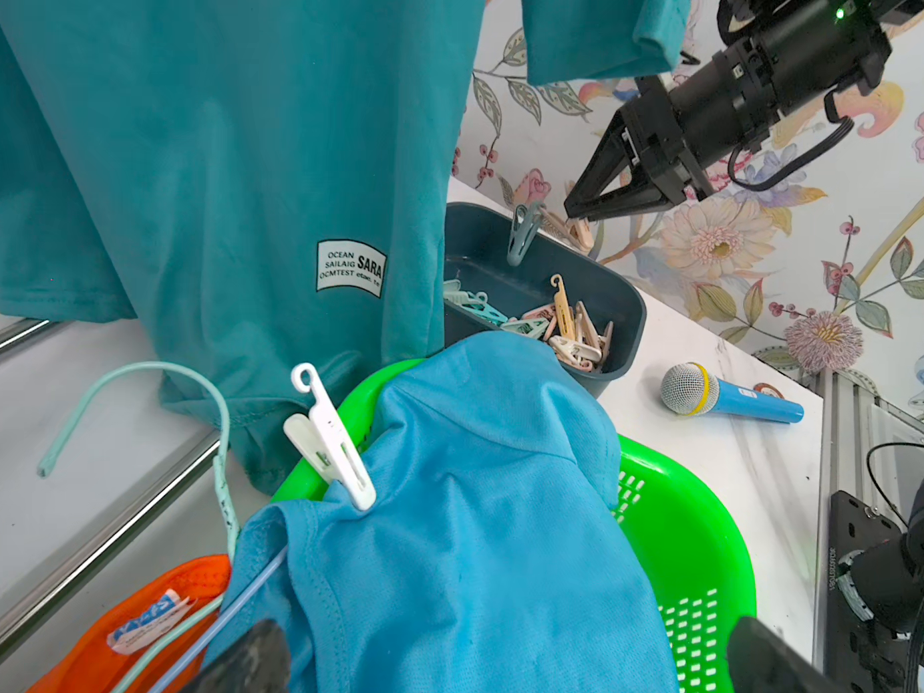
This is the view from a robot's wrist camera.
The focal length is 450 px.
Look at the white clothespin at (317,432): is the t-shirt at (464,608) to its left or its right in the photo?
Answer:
right
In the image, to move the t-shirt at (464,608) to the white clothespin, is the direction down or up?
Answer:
up
